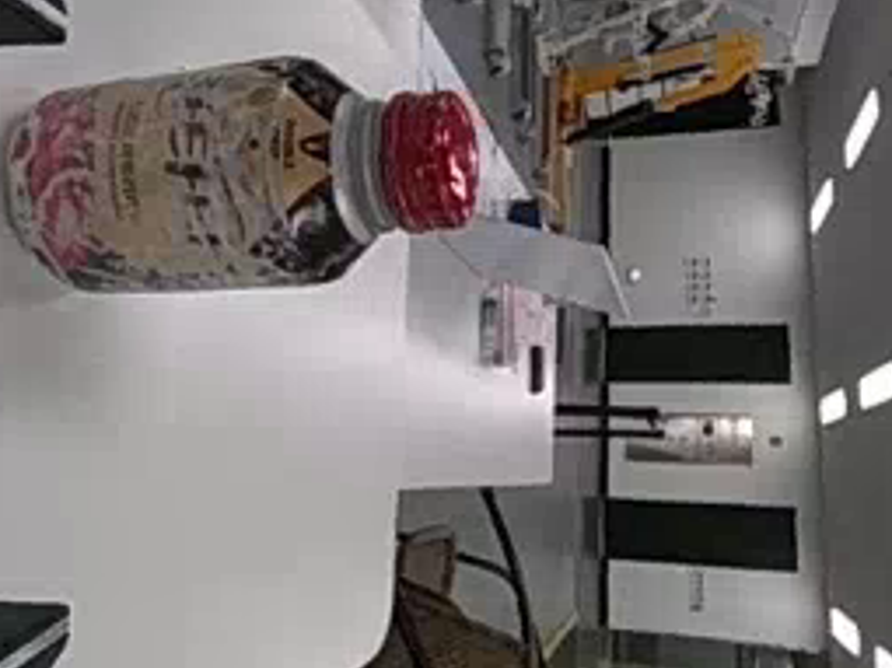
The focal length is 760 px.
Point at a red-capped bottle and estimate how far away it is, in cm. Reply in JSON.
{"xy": [225, 176], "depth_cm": 19.5}
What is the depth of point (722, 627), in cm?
811.8
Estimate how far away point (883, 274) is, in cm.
614.6
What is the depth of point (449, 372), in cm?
102.8
